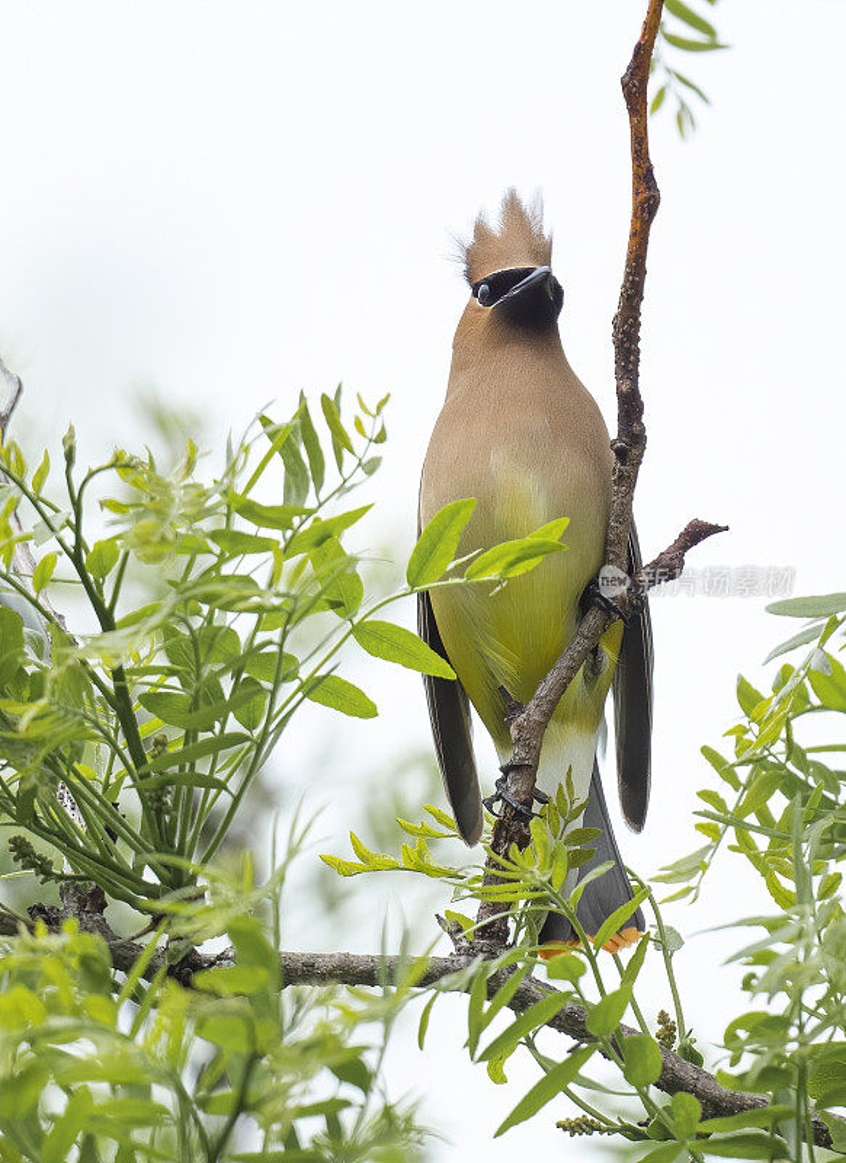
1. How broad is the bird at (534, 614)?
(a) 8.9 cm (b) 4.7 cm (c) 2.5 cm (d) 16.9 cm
(b) 4.7 cm
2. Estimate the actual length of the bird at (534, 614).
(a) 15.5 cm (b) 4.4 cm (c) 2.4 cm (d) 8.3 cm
(a) 15.5 cm
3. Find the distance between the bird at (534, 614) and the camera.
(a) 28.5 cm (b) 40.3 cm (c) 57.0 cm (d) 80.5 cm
(b) 40.3 cm
